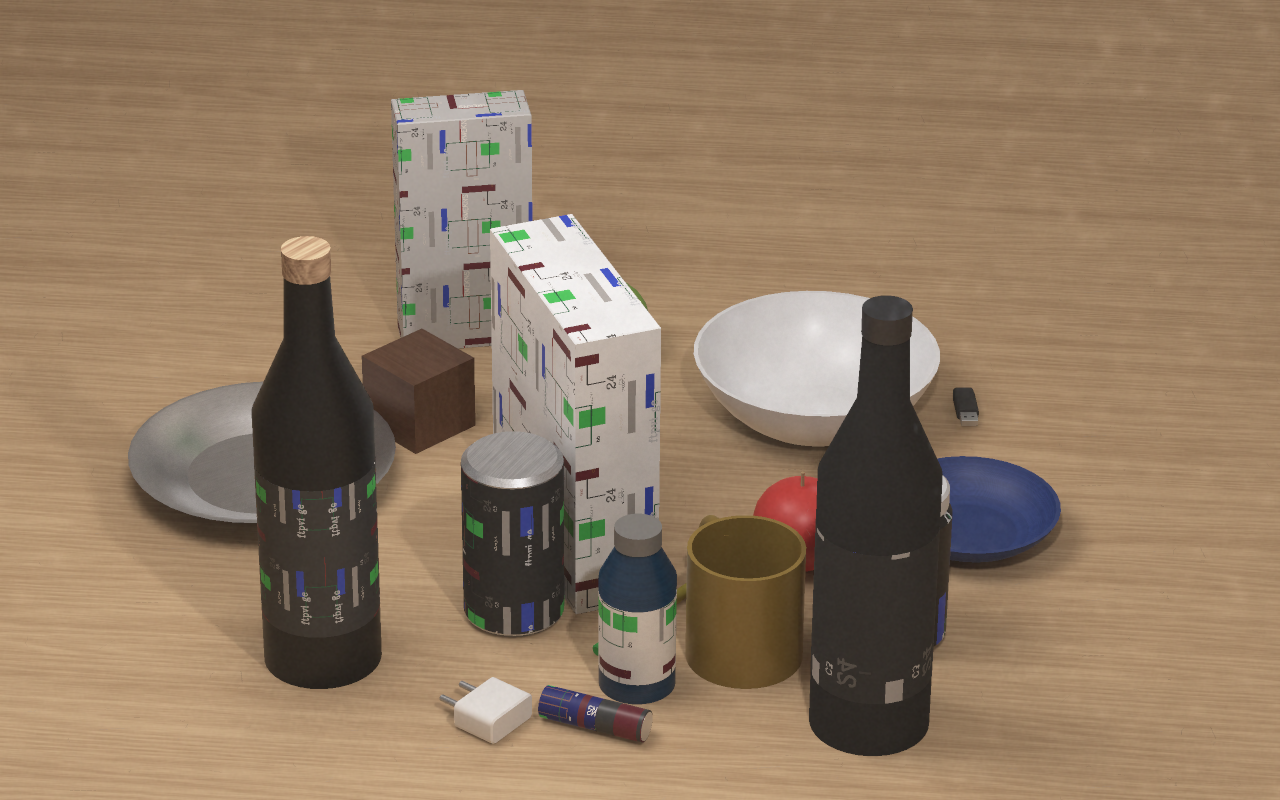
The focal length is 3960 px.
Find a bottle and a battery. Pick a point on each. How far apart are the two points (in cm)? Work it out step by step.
Bottle: pixel (315, 492), depth ≈ 244.9 cm
Battery: pixel (595, 713), depth ≈ 247.7 cm
Offset across the image ≈ 22.2 cm
Depth offset = 247.7 − 244.9 = 2.8 cm
Straight-line distance = √(offset across the image² + depth offset²) = √(22.2² + 2.8²) = 22.4 cm
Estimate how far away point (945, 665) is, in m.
2.553
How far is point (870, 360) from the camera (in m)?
2.351
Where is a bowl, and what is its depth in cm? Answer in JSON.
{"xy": [996, 508], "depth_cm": 270.5}
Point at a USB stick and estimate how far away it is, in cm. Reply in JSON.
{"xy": [966, 406], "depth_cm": 281.1}
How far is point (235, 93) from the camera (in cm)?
324.2
